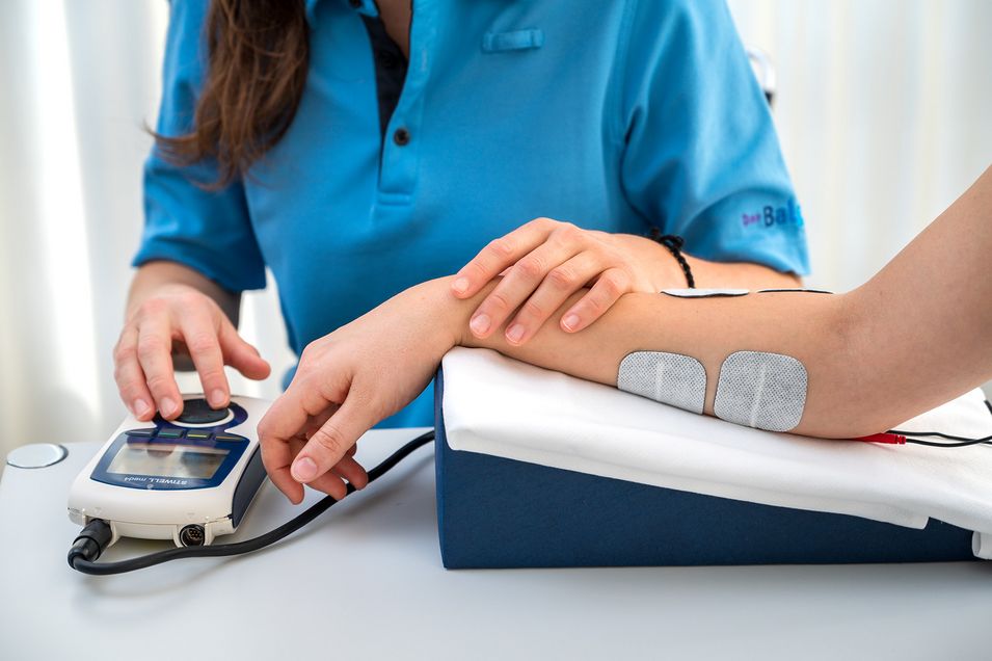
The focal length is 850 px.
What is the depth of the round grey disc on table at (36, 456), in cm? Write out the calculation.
Edges: (6, 458), (68, 453)
Physical span ≈ 5.3 cm
Apparent span = √((68 − 6)² + (458 − 453)²) = 62 px
Distance = focal length × physical span / apparent span = 850 × 5.3 / 62 = 72.7 cm
